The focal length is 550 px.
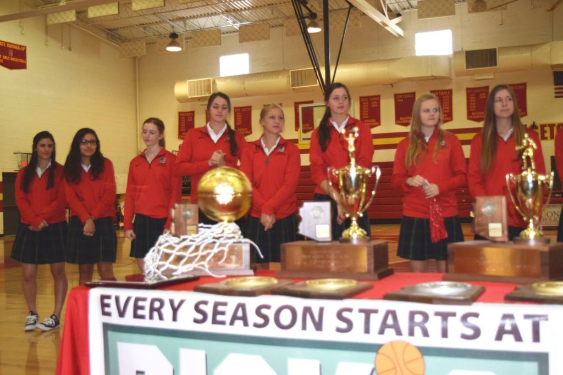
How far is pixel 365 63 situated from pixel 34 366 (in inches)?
436

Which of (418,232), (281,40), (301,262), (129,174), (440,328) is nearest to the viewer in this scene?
(440,328)

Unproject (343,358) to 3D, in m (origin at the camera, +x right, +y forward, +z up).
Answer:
(0.16, 1.41, -0.44)

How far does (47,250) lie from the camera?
13.1 ft

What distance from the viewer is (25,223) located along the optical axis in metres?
4.02

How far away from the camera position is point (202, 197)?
187cm

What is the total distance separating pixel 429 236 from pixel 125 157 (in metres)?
13.7

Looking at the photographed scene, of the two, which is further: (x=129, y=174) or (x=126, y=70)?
(x=126, y=70)

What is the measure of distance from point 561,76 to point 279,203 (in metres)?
11.3

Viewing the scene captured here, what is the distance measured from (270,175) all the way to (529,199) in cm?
162

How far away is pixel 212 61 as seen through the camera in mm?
15352

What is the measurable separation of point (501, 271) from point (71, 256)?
3.16 metres

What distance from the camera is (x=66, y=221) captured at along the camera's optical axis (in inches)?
163

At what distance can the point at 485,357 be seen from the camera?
129 cm

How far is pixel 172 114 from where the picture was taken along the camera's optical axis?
1580 cm

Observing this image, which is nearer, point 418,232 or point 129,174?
point 418,232

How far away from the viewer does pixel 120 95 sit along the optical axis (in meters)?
15.5

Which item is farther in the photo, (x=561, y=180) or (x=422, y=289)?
(x=561, y=180)

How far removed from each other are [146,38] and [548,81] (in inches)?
414

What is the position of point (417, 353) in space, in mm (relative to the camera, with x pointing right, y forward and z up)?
(333, 1340, -409)

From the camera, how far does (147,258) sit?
1.85 m

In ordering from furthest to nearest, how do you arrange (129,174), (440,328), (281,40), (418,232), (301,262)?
(281,40), (129,174), (418,232), (301,262), (440,328)

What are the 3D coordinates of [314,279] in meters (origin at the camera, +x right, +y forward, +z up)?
(0.10, 1.68, -0.28)
